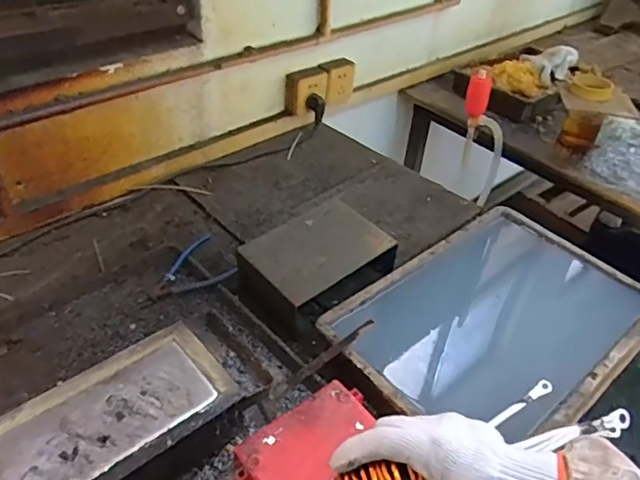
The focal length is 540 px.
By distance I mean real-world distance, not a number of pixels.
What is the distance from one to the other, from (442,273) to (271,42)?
602mm

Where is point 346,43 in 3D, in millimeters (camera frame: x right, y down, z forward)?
(61, -442, 1201)

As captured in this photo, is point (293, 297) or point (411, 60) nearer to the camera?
point (293, 297)

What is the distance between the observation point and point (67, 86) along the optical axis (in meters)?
0.858

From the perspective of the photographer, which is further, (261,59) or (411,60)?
(411,60)

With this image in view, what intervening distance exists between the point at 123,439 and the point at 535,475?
0.391 metres

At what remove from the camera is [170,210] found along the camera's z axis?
3.225 ft

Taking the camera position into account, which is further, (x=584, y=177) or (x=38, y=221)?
(x=584, y=177)

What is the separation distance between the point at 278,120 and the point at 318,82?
0.411 feet

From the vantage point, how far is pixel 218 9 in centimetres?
97.4

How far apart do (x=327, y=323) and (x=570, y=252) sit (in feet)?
1.389

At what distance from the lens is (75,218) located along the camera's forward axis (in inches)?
37.41

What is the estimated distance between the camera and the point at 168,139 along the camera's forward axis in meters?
1.042

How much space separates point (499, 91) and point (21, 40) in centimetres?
102.6

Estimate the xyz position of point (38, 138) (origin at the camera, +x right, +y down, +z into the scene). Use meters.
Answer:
(-0.457, -0.165, 0.869)

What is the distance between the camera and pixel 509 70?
4.511 feet

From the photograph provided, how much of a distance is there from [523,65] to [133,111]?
99.9cm

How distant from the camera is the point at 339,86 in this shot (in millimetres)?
1244

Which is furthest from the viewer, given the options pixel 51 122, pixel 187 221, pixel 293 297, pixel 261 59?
pixel 261 59

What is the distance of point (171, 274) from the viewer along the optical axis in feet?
2.681

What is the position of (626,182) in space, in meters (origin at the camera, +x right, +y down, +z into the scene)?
(0.665, -0.126, 1.161)

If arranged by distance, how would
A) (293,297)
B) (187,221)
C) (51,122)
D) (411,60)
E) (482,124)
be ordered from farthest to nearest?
(411,60), (482,124), (187,221), (51,122), (293,297)

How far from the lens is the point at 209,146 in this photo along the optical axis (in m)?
1.108
